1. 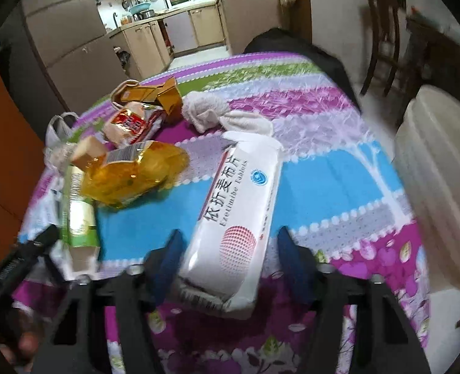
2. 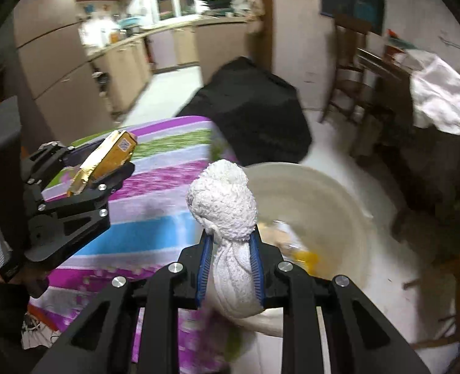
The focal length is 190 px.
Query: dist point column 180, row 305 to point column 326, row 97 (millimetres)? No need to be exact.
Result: I get 1772mm.
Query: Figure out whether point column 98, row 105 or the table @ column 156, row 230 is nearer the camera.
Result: the table @ column 156, row 230
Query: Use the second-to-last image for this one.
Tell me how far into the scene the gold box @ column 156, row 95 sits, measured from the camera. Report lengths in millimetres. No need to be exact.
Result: It's 187mm away.
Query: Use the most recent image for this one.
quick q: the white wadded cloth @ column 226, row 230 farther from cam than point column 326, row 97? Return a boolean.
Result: false
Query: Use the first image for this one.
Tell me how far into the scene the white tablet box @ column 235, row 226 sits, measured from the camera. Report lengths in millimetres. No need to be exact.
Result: Depth: 110mm.
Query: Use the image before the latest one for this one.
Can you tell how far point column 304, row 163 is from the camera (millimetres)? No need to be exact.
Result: Looks like 152mm.
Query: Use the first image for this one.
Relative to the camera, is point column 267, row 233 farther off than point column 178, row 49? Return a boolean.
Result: false
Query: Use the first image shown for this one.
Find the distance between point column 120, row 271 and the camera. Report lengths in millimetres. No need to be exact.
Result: Looks like 124mm.
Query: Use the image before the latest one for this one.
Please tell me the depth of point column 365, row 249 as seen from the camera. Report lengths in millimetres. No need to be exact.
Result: It's about 101mm away.
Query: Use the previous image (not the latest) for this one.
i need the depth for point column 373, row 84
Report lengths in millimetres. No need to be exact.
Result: Point column 373, row 84 sits about 1138mm away.
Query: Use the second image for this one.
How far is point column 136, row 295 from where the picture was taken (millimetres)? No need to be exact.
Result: The camera is 63mm from point column 136, row 295.
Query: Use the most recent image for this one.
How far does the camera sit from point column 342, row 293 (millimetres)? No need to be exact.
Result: The camera is 55mm from point column 342, row 293.
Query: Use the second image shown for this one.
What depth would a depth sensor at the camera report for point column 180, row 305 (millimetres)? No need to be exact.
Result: The depth is 64mm.
